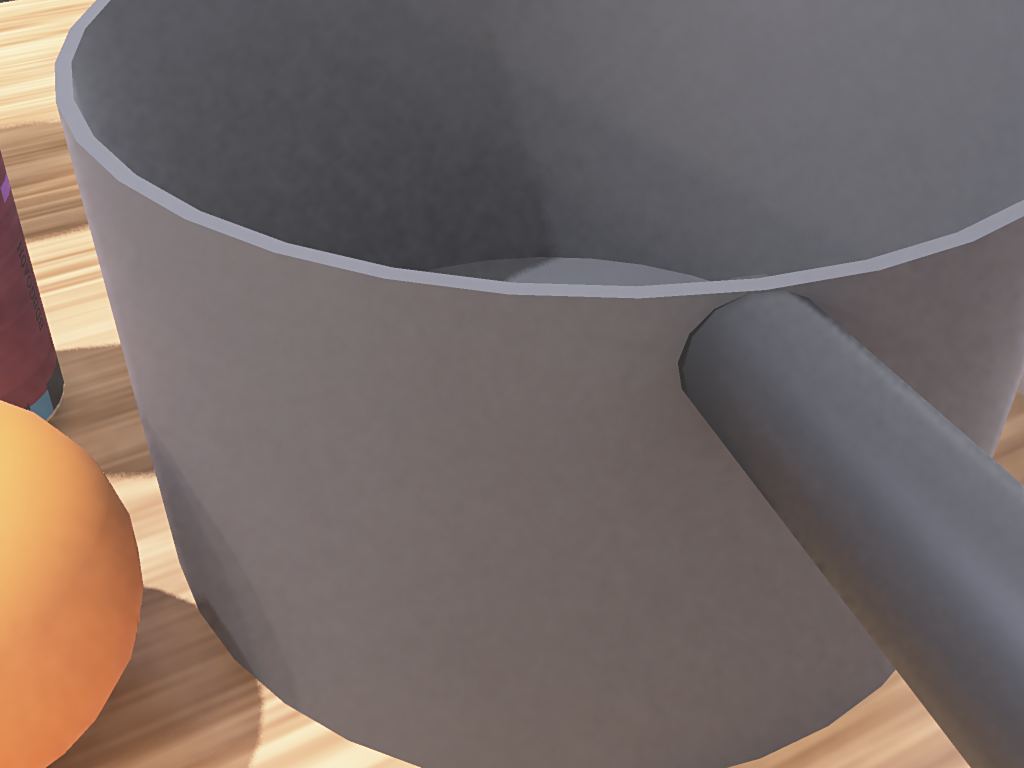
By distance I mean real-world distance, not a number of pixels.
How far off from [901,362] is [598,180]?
0.641 feet

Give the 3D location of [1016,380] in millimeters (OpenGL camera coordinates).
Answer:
(95, 1, -226)

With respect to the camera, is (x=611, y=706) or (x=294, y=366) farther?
(x=611, y=706)

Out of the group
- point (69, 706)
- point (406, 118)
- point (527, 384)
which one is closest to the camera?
point (527, 384)

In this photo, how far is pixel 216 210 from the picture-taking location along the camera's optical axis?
12.09 inches

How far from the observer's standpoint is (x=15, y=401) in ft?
0.993

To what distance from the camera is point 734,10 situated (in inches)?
12.77

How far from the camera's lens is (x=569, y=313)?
0.163m

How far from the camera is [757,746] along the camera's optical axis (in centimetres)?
23.6

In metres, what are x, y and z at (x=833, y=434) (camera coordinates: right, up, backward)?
(0.035, -0.006, -0.132)

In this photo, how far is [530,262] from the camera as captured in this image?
1.247 ft

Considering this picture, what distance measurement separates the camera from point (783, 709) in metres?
0.231

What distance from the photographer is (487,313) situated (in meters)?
0.165

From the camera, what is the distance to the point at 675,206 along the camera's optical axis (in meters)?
0.364

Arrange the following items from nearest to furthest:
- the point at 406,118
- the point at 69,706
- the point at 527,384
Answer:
the point at 527,384
the point at 69,706
the point at 406,118

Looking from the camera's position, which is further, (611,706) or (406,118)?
(406,118)

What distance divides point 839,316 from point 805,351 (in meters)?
0.027

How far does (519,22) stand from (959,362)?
0.618ft

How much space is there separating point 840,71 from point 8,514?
0.227 meters

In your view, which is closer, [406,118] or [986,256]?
[986,256]

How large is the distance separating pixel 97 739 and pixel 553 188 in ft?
0.675

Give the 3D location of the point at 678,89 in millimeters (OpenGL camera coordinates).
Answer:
(47, 84, -343)

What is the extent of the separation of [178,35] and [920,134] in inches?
7.06
